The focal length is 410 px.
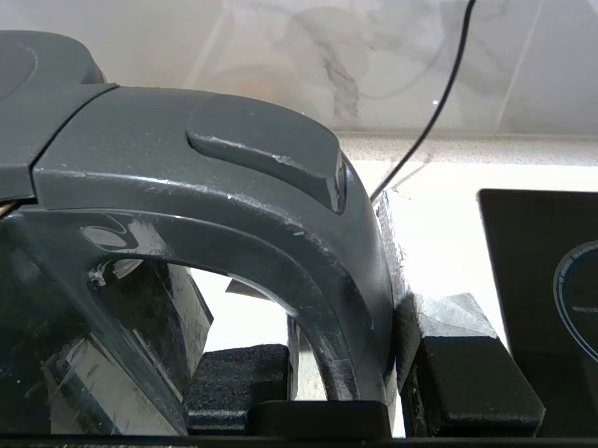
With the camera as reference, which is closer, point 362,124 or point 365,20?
point 365,20

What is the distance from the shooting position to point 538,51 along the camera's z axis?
46.3 cm

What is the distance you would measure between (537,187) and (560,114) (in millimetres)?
100

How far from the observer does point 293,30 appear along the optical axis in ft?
1.562

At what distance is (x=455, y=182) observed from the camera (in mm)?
582

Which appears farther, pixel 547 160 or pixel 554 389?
pixel 547 160

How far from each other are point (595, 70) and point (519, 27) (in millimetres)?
115

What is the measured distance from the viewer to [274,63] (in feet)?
1.673

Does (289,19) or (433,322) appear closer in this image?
(433,322)

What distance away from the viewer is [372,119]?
55.8 cm

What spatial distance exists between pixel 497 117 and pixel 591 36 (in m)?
0.127

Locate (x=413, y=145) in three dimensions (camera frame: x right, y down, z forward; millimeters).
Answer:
(163, -112, 578)

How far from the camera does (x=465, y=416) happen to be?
6.4 cm

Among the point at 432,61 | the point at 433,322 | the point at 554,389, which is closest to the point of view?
the point at 433,322

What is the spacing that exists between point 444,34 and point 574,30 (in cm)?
13.8

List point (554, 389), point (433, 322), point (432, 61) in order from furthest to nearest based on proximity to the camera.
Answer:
point (432, 61) > point (554, 389) > point (433, 322)

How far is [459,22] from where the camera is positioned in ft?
1.470

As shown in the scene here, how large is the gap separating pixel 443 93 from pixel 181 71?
33.9 centimetres

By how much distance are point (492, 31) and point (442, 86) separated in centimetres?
8.0

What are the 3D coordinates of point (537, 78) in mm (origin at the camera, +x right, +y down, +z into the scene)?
(289, -177, 488)

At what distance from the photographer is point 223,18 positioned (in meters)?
0.473

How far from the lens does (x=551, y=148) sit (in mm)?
558

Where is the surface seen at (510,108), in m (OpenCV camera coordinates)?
(0.274, -0.150, 0.522)
